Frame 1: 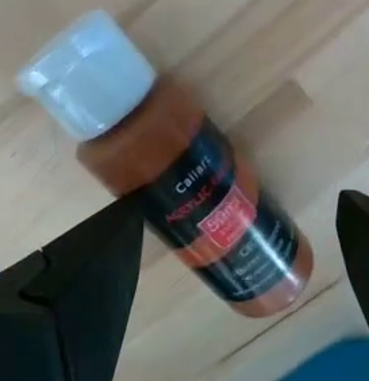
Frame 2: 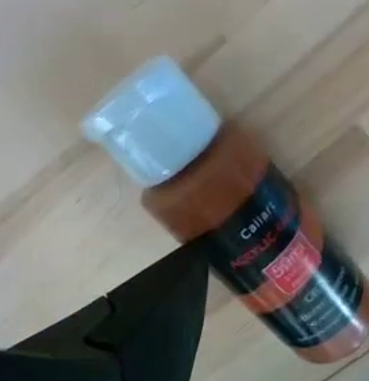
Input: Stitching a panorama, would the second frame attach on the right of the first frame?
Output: no
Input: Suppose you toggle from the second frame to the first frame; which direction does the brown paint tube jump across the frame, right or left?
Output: left
